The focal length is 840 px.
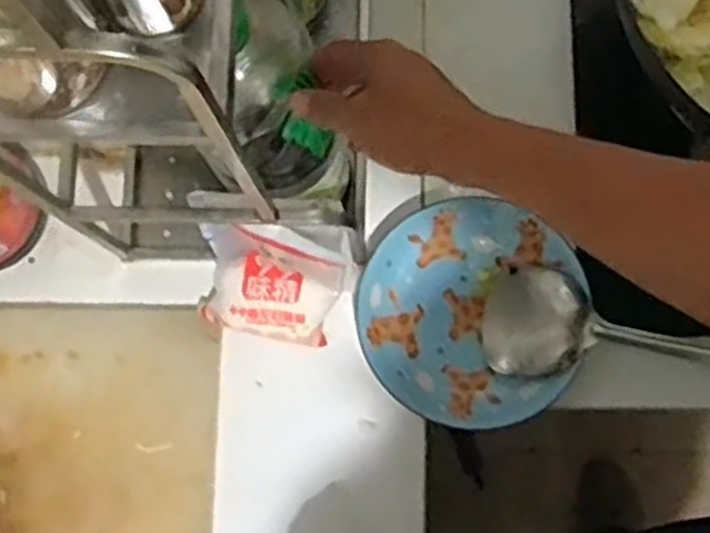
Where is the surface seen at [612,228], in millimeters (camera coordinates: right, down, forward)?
(133, -20, 430)

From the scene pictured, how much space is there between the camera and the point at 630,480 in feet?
4.544

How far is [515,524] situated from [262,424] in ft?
2.754

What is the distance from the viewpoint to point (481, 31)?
0.815 m

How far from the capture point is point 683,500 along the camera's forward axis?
1413 millimetres

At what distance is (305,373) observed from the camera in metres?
0.755

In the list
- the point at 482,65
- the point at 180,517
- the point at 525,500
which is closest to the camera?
the point at 180,517

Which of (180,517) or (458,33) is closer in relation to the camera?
(180,517)

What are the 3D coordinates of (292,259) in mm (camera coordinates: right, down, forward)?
(-48, -5, 660)

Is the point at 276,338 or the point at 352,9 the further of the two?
the point at 352,9

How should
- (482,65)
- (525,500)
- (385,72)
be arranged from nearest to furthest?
1. (385,72)
2. (482,65)
3. (525,500)

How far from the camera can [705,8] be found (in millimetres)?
645

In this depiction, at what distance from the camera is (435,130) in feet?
1.551

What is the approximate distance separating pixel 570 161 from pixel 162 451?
0.453 metres

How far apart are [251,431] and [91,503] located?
0.142 metres

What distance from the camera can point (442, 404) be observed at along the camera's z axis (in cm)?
72.2

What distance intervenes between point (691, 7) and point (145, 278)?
1.656 feet

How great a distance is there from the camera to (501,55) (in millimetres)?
809

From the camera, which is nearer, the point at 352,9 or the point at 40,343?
the point at 40,343

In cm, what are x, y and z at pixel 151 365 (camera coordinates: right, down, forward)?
(-17.4, 8.5, 73.4)

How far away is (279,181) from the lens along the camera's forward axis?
632 millimetres

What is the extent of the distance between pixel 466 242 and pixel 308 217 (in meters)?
0.184

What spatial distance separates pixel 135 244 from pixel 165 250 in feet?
0.093
